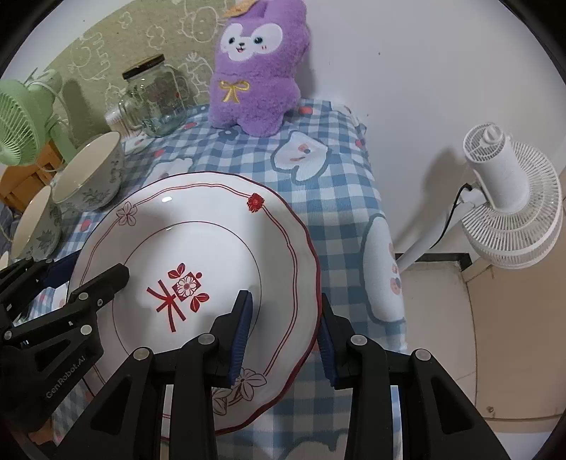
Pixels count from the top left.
Estimate depth: pixel (431,256). Use m. No need to be exact. Use a full sentence. Answer: The range from the camera to pixel (431,256) is 0.90 m.
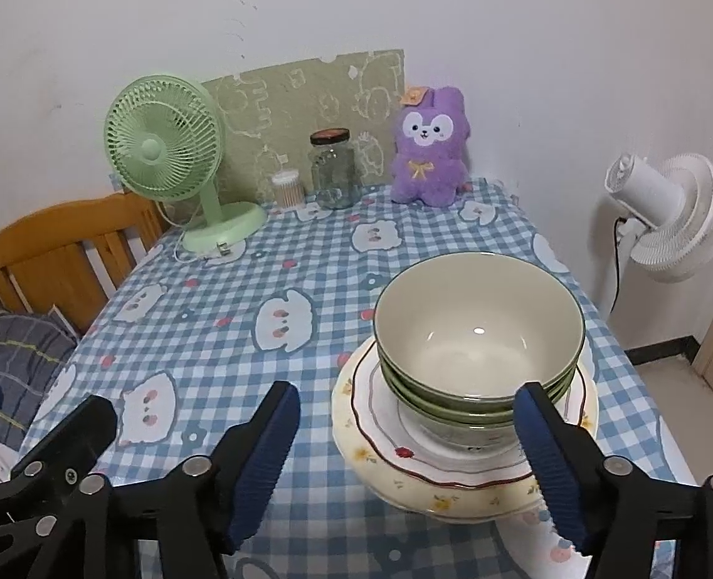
Estimate depth: pixel (107,198). Use m. No need to be exact. Use a full sentence. Answer: The range from the camera to pixel (107,198) is 0.74 m.
